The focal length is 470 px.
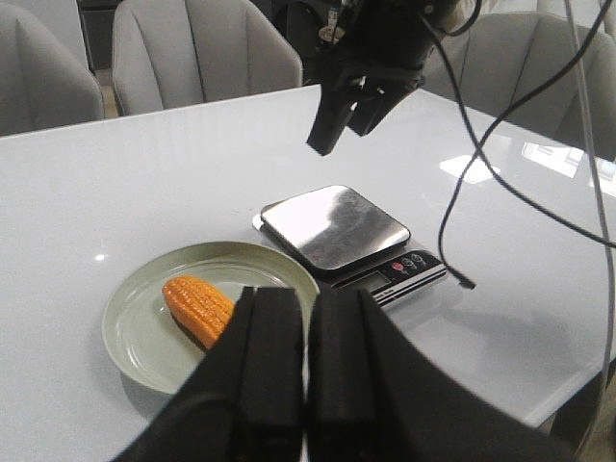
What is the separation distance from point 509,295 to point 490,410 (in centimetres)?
49.2

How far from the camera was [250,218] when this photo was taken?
615 mm

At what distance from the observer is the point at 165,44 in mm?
1156

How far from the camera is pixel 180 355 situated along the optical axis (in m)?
0.410

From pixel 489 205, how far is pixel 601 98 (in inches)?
21.20

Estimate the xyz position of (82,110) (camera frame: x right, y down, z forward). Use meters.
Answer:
(-0.478, -0.210, 1.004)

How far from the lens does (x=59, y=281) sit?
495 millimetres

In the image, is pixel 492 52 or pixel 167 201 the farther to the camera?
pixel 492 52

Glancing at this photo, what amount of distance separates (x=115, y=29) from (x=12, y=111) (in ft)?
0.942

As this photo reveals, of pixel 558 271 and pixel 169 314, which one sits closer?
pixel 169 314

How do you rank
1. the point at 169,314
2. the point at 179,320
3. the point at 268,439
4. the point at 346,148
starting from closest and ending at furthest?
1. the point at 268,439
2. the point at 179,320
3. the point at 169,314
4. the point at 346,148

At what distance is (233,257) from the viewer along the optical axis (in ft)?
1.705

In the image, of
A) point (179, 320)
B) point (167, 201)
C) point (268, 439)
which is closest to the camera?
point (268, 439)

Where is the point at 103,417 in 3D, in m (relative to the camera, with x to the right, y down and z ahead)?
(-0.158, 0.160, 0.367)

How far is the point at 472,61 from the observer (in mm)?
1140

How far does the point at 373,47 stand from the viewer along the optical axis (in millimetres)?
351

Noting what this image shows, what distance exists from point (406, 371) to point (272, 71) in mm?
1228

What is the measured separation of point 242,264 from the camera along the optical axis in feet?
1.691

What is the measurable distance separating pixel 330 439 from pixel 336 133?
32.1 centimetres

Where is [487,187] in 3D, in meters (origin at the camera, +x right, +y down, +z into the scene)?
(0.272, -0.034, 0.721)

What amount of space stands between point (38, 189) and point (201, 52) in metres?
0.690

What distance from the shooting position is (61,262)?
0.523 m

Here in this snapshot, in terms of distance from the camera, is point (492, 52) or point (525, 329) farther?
point (492, 52)
